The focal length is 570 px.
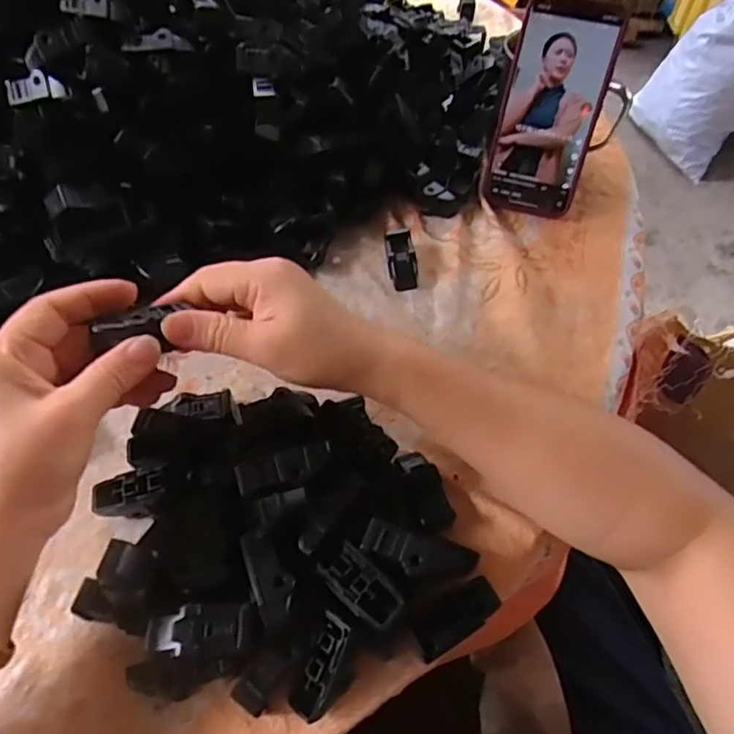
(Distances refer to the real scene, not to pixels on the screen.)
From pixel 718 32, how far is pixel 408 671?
4.347ft

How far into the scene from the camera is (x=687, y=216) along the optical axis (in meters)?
1.233

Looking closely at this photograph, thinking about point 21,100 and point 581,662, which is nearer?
point 21,100

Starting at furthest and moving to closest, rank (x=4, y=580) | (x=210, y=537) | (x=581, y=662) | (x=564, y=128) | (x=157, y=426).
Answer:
1. (x=581, y=662)
2. (x=564, y=128)
3. (x=157, y=426)
4. (x=210, y=537)
5. (x=4, y=580)

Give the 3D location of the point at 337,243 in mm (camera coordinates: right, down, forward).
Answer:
(-23, -99, 456)

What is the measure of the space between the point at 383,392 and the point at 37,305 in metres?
0.170

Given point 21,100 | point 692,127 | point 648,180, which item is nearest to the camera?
point 21,100

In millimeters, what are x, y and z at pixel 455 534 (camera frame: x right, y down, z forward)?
(52, 98, 338)

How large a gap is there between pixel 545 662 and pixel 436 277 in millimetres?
330

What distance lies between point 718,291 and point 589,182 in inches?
35.75

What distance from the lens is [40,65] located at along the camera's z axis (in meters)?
0.375

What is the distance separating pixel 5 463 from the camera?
0.765 feet

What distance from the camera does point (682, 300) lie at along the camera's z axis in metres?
1.246

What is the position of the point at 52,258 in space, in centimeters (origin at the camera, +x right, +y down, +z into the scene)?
(-21.5, -7.5, 39.5)

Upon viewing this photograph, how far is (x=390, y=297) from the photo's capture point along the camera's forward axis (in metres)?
0.428

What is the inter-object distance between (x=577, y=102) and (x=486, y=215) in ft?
0.346

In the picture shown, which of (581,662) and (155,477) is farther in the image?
(581,662)

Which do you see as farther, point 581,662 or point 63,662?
point 581,662

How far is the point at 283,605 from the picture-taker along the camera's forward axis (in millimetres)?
276

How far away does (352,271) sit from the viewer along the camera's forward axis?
1.459ft

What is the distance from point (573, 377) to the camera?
1.274 ft

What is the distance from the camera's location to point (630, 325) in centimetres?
41.6

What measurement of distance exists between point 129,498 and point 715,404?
604 millimetres
